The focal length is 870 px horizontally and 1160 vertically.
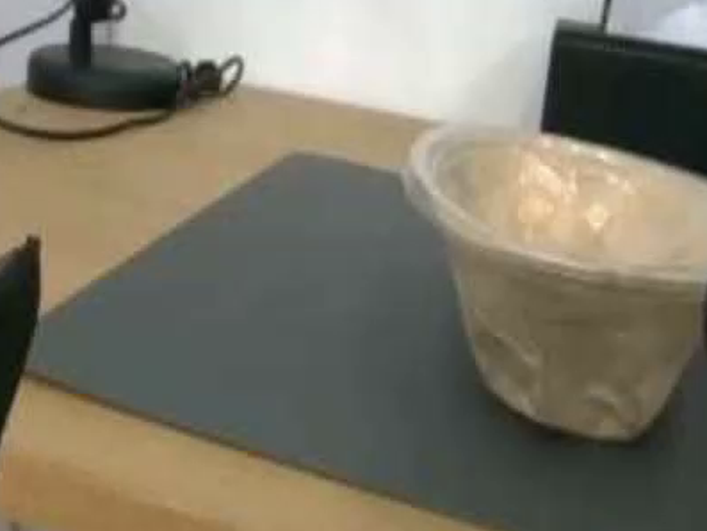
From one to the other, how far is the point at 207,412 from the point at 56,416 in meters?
0.06

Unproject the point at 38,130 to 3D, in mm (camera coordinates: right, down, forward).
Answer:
(-236, -75, 636)

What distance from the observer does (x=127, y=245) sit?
1.557ft

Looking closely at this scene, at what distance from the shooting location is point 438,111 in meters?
0.91

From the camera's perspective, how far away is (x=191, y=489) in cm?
29.3

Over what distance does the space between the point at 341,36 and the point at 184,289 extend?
0.53 metres

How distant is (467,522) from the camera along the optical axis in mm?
296

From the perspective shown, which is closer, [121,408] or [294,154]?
[121,408]

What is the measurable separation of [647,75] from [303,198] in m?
0.30

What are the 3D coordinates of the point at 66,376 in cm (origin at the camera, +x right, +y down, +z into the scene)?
(-11.5, 3.4, 34.0)

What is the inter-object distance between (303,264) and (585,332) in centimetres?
20.5

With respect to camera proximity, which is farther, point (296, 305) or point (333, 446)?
point (296, 305)

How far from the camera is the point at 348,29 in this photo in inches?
36.34

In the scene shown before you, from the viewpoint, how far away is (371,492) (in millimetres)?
304

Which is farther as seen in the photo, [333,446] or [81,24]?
[81,24]

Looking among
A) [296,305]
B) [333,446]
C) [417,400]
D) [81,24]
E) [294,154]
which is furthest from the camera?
[81,24]

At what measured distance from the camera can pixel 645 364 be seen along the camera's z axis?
321 mm

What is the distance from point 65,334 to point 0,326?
0.27 metres

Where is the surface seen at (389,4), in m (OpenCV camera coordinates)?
(0.036, -0.202, 0.907)

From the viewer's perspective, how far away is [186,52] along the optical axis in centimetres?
97.6

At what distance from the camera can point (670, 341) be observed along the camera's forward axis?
31.6 cm

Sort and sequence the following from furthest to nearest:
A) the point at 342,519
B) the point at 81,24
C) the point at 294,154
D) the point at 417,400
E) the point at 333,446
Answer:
the point at 81,24
the point at 294,154
the point at 417,400
the point at 333,446
the point at 342,519

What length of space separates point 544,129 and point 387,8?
0.25 meters
